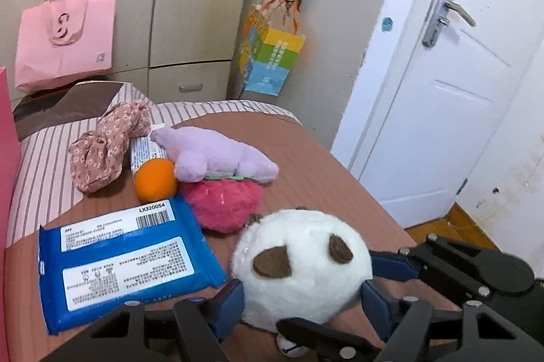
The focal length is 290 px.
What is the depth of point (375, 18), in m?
0.509
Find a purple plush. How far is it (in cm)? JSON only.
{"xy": [215, 157], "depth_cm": 21.2}
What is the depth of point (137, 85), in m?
0.856
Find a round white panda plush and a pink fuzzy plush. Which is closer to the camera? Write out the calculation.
Round white panda plush: at (302, 269), depth ≈ 13.8 cm
Pink fuzzy plush: at (223, 204), depth ≈ 20.4 cm
Depths: 13.8 < 20.4
Closer: round white panda plush
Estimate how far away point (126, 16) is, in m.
0.642
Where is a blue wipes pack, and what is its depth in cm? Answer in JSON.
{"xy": [125, 257], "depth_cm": 16.7}
